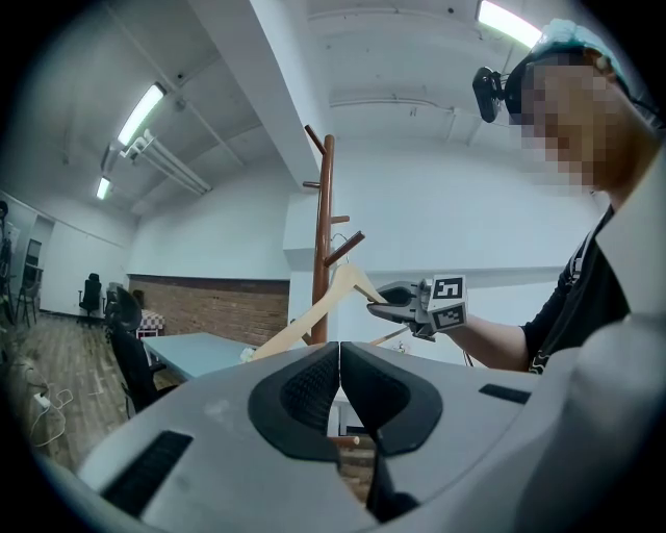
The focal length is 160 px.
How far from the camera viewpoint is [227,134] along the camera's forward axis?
137.8cm

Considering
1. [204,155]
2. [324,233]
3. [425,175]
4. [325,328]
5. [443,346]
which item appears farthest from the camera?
[204,155]

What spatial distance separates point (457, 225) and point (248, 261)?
79.46 inches

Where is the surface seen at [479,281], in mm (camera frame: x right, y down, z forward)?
(1289, 140, 1109)

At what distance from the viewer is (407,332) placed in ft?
3.74

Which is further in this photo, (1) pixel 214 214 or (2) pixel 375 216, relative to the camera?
(1) pixel 214 214

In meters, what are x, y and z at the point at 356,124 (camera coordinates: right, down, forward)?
(0.244, -1.597, 1.408)

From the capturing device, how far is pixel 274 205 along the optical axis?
5.161 feet

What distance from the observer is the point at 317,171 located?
104.6 centimetres

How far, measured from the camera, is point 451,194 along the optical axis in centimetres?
123.7

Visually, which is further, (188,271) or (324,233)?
(188,271)

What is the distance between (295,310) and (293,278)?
264 millimetres

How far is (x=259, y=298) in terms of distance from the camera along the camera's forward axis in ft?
4.94

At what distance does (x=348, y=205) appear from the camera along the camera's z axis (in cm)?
138.4

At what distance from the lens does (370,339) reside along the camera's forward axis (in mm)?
1183

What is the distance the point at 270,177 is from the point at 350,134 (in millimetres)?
1096

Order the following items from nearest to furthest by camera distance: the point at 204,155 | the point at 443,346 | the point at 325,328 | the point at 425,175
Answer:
the point at 325,328
the point at 443,346
the point at 425,175
the point at 204,155

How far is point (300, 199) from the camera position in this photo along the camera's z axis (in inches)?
49.92

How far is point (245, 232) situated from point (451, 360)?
7.660ft

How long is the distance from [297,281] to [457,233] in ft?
4.74

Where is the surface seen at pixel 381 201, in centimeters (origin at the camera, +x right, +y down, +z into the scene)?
(42.4, -58.7, 133.8)

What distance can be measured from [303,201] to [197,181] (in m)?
1.92

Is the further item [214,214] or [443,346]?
[214,214]
